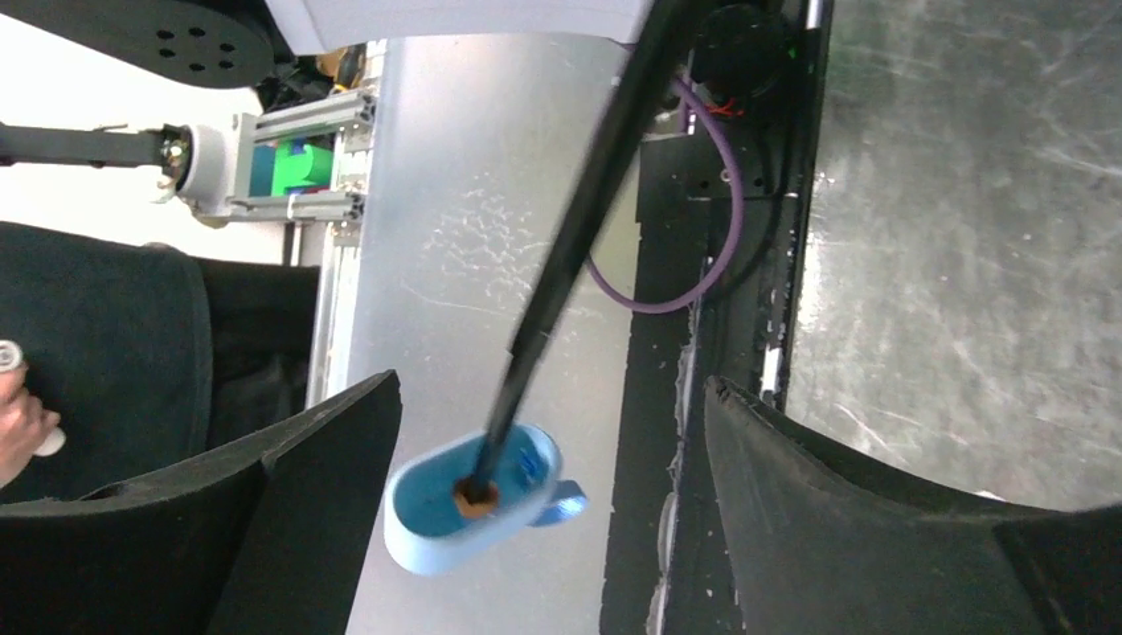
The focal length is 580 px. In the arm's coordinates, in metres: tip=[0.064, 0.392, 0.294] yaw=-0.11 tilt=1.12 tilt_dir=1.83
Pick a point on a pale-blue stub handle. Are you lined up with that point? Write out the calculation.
Pale-blue stub handle: pixel (564, 504)
Where the gripper would land if it went straight down: (549, 386)
Offset right in the image ≈ -0.021 m (as if seen from straight overhead; perspective puts the point's pixel right of the landing spot)
Offset up in the image ≈ -0.038 m
Image right, in the arm's axes = (cos(yaw), sin(yaw)) = (cos(-0.11), sin(-0.11)) = (0.994, -0.110)
Image up, in the arm's axes = (-sin(yaw), cos(yaw)) = (0.110, 0.994)
Move = offset right · image right + offset up · image up = -0.021 · (0.994, -0.110) + (-0.038) · (0.110, 0.994) = (-0.025, -0.035) m
Target = tip + move = (0.064, 0.392) + (-0.025, -0.035) = (0.039, 0.357) m
Length of the move = √((-0.025)² + (-0.035)²) = 0.043 m
Lined up (within 0.02 m)? 0.043 ≥ 0.02, so no
